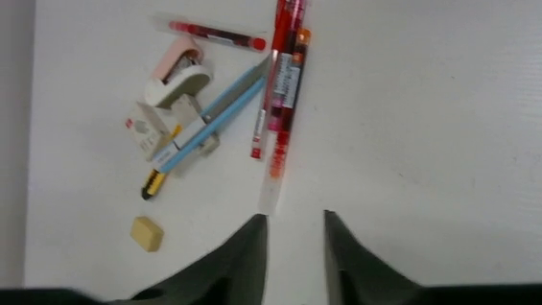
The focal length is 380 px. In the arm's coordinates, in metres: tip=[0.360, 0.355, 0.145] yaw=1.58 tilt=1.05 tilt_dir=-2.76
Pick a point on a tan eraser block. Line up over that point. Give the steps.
Tan eraser block: pixel (147, 233)
Where the gripper would land: (396, 210)
Offset right in the image ~ -0.243 m
Offset up in the image ~ -0.025 m
Image right, in the arm's axes = (cos(yaw), sin(yaw)) = (cos(1.58), sin(1.58)) = (-0.009, 1.000)
Image up, in the arm's axes = (-sin(yaw), cos(yaw)) = (-1.000, -0.009)
Move = offset right * image right + offset up * image up = -0.243 * (-0.009, 1.000) + (-0.025) * (-1.000, -0.009) = (0.027, -0.243) m
Target = tip + move = (0.360, 0.355) + (0.027, -0.243) = (0.387, 0.112) m
Length of the move = sqrt(0.027**2 + (-0.243)**2) = 0.244 m
Already lined up (within 0.02 m)? 0.244 >= 0.02, so no
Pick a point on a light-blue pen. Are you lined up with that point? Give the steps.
Light-blue pen: pixel (216, 116)
Where the gripper would land: (396, 210)
Offset right in the image ~ -0.141 m
Offset up in the image ~ 0.075 m
Image right, in the arm's axes = (cos(yaw), sin(yaw)) = (cos(1.58), sin(1.58)) = (-0.009, 1.000)
Image up, in the arm's axes = (-sin(yaw), cos(yaw)) = (-1.000, -0.009)
Move = offset right * image right + offset up * image up = -0.141 * (-0.009, 1.000) + 0.075 * (-1.000, -0.009) = (-0.074, -0.142) m
Target = tip + move = (0.360, 0.355) + (-0.074, -0.142) = (0.286, 0.213) m
Length of the move = sqrt((-0.074)**2 + (-0.142)**2) = 0.160 m
Lined up (within 0.02 m)? 0.160 >= 0.02, so no
